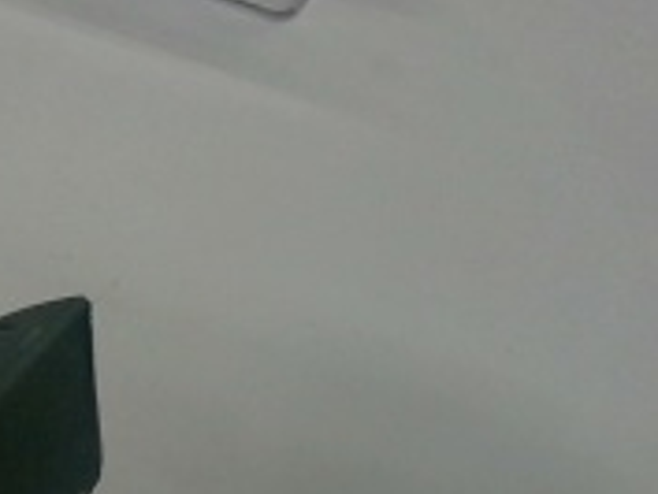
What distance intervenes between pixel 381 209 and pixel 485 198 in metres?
0.03

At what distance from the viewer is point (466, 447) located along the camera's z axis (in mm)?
201

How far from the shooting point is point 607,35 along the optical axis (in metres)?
0.31

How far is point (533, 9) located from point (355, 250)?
0.14 meters

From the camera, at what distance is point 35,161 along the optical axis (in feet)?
0.80

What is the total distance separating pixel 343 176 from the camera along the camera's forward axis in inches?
9.88

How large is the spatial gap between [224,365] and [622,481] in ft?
0.34

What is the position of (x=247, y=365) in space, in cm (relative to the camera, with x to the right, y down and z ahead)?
(-2.1, 3.1, 20.8)

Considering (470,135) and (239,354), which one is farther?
(470,135)

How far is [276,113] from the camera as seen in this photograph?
0.869ft

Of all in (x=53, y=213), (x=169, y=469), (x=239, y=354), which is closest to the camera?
(x=169, y=469)

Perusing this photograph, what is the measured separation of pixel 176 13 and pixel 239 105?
51 mm

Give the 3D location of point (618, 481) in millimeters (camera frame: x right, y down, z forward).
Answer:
(73, 59, 199)

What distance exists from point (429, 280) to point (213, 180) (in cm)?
7.1

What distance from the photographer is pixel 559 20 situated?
310mm

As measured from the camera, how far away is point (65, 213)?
0.759 ft

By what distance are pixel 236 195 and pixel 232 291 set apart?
3.5 centimetres

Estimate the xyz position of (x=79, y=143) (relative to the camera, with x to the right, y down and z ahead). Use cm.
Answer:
(-7.6, -3.1, 24.8)

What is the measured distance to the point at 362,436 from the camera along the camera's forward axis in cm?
20.0

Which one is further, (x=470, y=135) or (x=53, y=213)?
(x=470, y=135)

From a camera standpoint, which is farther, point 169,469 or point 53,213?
point 53,213

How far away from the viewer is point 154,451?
0.628ft

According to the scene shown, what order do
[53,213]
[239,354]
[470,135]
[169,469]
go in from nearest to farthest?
[169,469] → [239,354] → [53,213] → [470,135]
